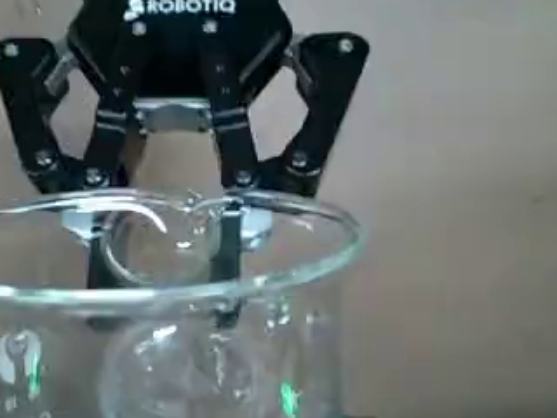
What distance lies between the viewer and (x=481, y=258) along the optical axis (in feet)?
1.373

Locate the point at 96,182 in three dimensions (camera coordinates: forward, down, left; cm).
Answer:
(20.8, -0.8, 5.7)

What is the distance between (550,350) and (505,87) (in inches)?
7.51

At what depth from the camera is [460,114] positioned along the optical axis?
1.562 ft

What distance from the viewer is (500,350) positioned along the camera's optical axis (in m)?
0.389

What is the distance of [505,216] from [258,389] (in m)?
0.299

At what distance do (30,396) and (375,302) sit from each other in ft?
0.897

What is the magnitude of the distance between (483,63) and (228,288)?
40.1 centimetres

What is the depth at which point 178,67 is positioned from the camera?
22.2 cm

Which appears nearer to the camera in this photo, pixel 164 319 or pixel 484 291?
pixel 164 319

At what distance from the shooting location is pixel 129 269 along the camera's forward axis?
0.665 feet

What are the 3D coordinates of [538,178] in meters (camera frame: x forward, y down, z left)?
(0.456, -0.019, -0.164)

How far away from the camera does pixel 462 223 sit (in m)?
0.430

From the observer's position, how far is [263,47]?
0.225m

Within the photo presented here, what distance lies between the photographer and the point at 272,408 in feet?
0.601

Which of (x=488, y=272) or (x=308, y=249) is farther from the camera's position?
(x=488, y=272)

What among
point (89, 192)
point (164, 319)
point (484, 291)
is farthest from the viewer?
point (484, 291)
